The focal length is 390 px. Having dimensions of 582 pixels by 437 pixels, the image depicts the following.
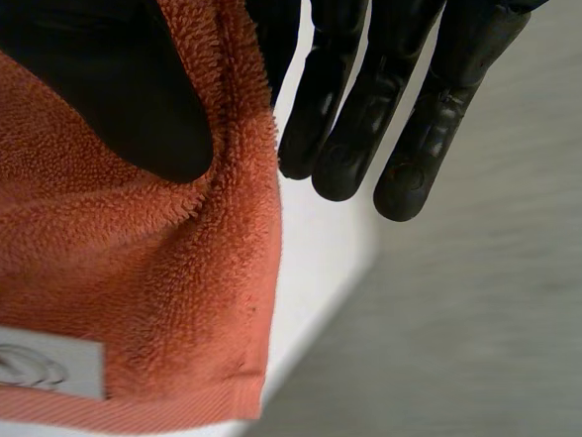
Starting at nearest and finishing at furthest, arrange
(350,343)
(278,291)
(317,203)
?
(278,291) < (317,203) < (350,343)

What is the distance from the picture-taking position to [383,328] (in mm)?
715

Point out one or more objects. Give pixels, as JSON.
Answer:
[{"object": "white label", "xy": [27, 367]}]

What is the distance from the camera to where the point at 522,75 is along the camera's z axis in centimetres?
50.5

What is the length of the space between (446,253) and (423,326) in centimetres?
14.5

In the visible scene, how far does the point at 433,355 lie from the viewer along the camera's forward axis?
2.255ft

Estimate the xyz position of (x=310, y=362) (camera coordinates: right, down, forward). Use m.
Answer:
(0.040, 0.299, 0.821)

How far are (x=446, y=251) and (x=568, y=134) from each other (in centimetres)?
22.7

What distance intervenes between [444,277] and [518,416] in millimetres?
262

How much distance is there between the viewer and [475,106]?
1.769ft

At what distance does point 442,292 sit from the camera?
0.64 m

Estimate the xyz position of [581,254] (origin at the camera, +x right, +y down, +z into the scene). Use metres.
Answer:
(0.396, 0.049, 0.539)

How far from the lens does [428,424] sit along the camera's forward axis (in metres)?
0.74

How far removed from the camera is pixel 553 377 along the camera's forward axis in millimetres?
605

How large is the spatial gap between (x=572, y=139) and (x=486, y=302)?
26.5cm

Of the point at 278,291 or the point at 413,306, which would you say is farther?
the point at 413,306

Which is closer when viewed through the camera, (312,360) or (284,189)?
(284,189)

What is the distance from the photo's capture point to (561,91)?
1.615ft
